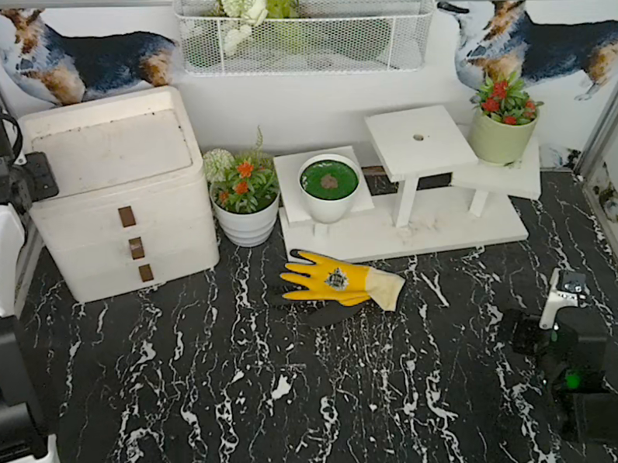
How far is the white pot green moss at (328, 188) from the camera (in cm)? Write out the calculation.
True size ~ 11.6 cm
Edges: (328, 152), (328, 223)
Size in the image = 223 - 152 = 71 px
Focal length ~ 580 px
Distance = focal length * true size / size in the image = 580 * 11.6 / 71 = 94.8 cm
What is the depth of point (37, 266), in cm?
109.8
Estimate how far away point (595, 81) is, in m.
1.12
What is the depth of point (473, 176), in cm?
101.8
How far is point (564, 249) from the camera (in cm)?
111.8
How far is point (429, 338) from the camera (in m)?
0.99
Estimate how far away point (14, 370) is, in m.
0.49
